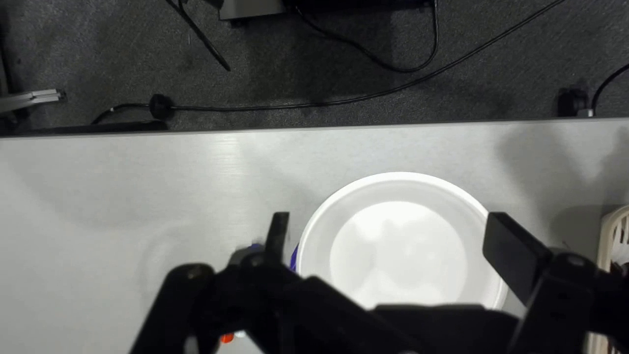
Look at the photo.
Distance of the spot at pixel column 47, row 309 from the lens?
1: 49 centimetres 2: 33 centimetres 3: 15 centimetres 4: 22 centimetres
1
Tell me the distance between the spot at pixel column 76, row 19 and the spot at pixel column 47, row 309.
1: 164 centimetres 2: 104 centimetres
2
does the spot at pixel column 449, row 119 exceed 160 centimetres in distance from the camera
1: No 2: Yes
1
